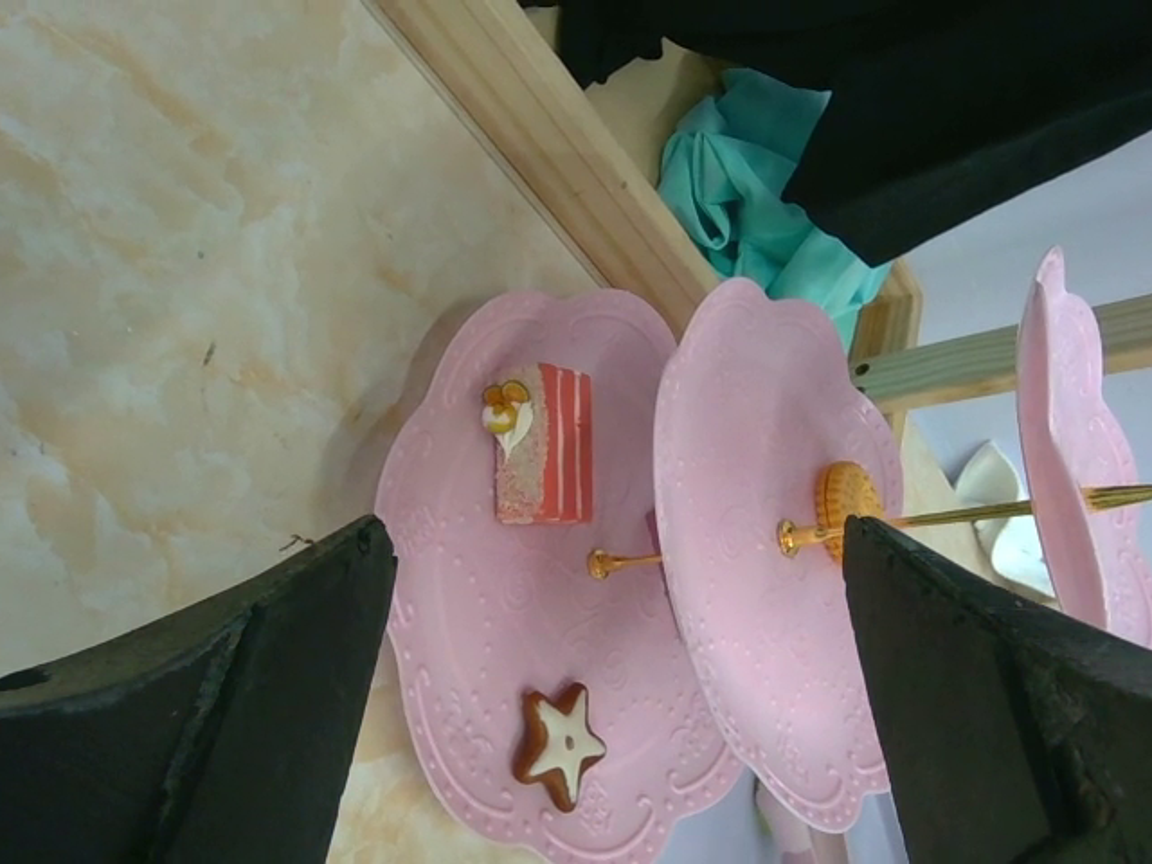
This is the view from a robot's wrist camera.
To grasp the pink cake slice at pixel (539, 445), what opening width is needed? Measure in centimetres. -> 3.9 centimetres.
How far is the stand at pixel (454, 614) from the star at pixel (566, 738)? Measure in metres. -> 0.073 metres.
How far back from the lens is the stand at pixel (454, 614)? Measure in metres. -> 0.302 metres.
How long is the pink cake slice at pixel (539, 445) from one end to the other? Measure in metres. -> 0.065 metres.
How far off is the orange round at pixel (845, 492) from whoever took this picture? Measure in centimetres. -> 32.8 centimetres.
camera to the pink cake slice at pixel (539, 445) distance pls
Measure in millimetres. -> 314 millimetres.
